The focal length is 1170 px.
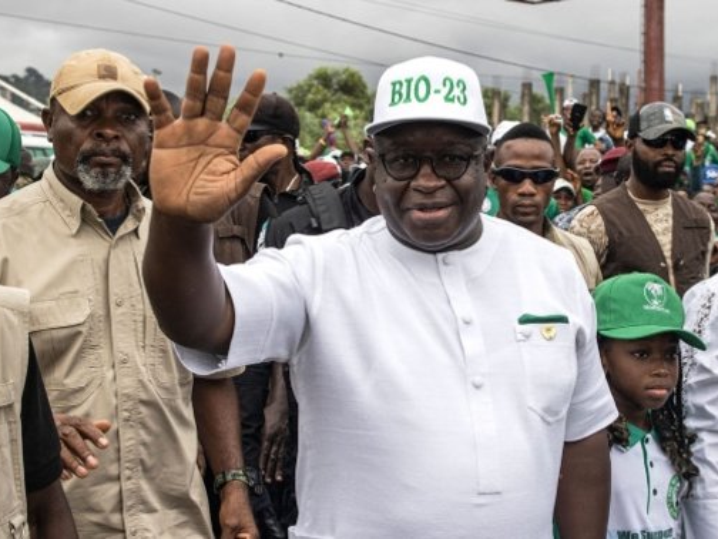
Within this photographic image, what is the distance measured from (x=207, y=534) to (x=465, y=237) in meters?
1.46

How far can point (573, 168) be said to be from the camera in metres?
10.8

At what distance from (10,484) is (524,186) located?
11.5ft

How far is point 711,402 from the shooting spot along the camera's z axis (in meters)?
3.79

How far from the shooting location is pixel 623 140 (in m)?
11.8

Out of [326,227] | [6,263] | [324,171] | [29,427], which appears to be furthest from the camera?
[324,171]

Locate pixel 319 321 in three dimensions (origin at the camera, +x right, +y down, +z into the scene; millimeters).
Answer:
(-90, 120, 2691)

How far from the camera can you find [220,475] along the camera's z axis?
3.79 meters

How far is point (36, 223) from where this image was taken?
3589 millimetres

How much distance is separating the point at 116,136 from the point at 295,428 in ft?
5.69

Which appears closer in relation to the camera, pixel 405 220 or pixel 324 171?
pixel 405 220

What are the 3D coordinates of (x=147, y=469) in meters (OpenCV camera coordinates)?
(-0.64, 0.60, 3.55)

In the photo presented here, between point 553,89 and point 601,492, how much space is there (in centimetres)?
867

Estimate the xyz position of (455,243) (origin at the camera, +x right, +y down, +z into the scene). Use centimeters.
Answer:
(23, -6, 284)

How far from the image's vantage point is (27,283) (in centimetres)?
346

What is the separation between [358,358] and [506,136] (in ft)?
11.0

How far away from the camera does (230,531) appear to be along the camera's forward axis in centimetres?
363

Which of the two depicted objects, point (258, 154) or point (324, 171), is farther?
point (324, 171)

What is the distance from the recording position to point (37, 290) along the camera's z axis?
3.44 metres

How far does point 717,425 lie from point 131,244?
1.98m

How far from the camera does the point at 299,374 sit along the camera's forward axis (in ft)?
9.15

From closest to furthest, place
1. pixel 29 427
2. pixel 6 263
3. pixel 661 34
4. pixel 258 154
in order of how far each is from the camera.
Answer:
pixel 258 154, pixel 29 427, pixel 6 263, pixel 661 34

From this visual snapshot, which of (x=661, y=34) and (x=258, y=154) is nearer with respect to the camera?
(x=258, y=154)
